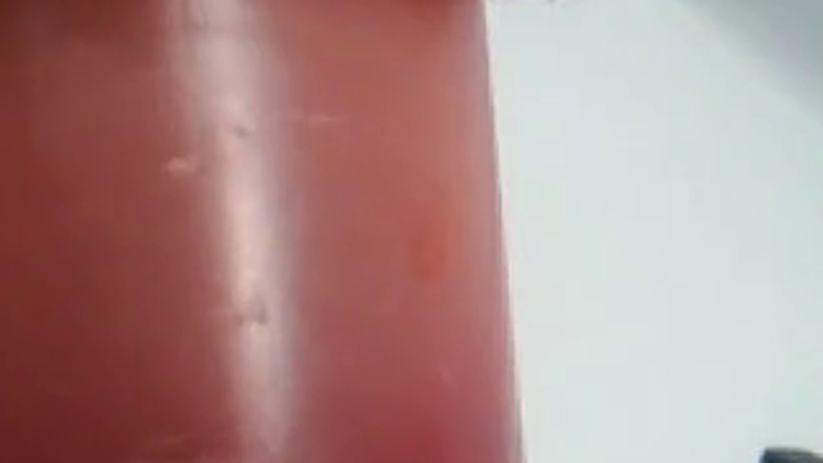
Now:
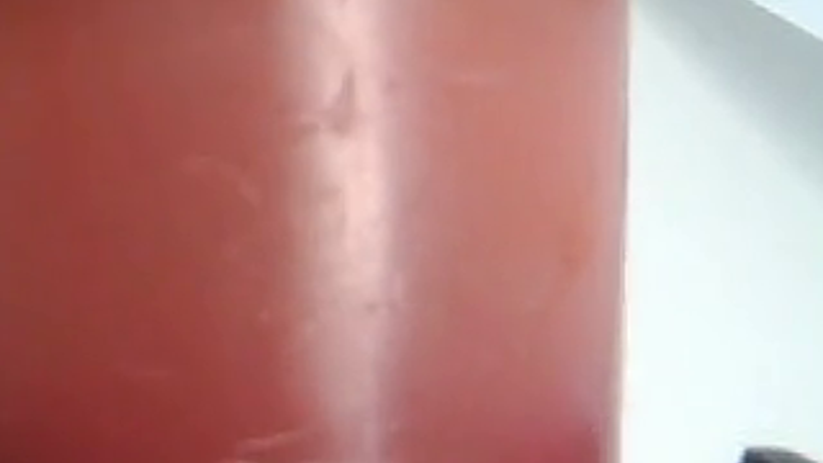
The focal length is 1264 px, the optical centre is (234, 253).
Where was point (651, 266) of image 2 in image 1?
[670, 228]
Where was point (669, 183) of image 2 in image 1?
[686, 145]
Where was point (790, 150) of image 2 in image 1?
[809, 100]
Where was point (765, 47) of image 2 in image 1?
out of view
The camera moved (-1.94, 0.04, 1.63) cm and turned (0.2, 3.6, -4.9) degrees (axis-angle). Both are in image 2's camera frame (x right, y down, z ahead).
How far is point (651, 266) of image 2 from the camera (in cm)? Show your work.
Same point in image 1: (670, 228)
Lens distortion: small
Corrected for the turn = (670, 228) rotated by (-0.2, -3.6, 4.9) degrees = (583, 266)
Parallax in x = 583 - 651 = -68 px
Pixels from centre = 583 - 234 = 349 px
Depth = (focal length * move right - pixels from centre * move ahead) / parallax = (1264 * (-1.94) - 349 * 1.63) / (-68) = (-2452.16 - 568.87) / (-68) = -3021.03 / (-68) = 44.4 cm
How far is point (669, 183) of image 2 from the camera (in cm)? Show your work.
Same point in image 1: (686, 145)
Lens distortion: small
Corrected for the turn = (686, 145) rotated by (-0.2, -3.6, 4.9) degrees = (605, 186)
Parallax in x = 605 - 669 = -64 px
Pixels from centre = 605 - 234 = 371 px
Depth = (focal length * move right - pixels from centre * move ahead) / parallax = (1264 * (-1.94) - 371 * 1.63) / (-64) = (-2452.16 - 604.73) / (-64) = -3056.89 / (-64) = 47.8 cm
